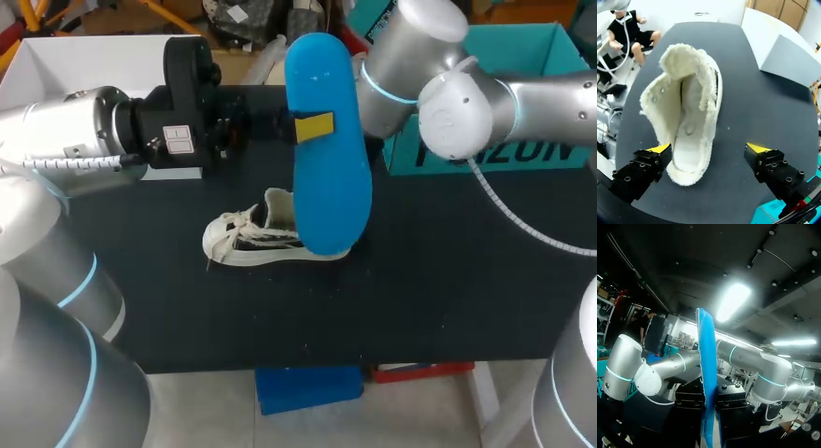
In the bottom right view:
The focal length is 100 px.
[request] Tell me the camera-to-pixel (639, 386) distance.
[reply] 23.1 cm
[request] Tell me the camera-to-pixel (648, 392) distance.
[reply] 24.5 cm
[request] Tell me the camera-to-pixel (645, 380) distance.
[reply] 24.5 cm
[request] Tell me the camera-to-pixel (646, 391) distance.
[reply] 24.0 cm
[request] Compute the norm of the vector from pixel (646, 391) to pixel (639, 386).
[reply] 2.9 cm
